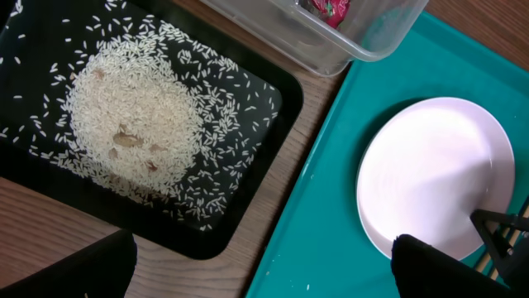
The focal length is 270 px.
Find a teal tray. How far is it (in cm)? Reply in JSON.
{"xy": [322, 261], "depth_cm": 29.9}
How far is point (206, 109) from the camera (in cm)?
26.0
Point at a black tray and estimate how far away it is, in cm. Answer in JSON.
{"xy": [25, 169], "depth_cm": 23.6}
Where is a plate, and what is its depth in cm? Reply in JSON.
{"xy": [436, 174], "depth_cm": 30.0}
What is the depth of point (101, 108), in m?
0.246
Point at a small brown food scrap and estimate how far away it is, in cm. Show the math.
Location: (126, 140)
Edges: (113, 137), (141, 144)
Apparent size = √((141 - 113)² + (144 - 137)²) = 29 px
True size ≈ 2.6 cm
Depth = focal length × true size / apparent size = 270 × 2.6 / 29 = 24.2 cm
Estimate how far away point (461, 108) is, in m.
0.288
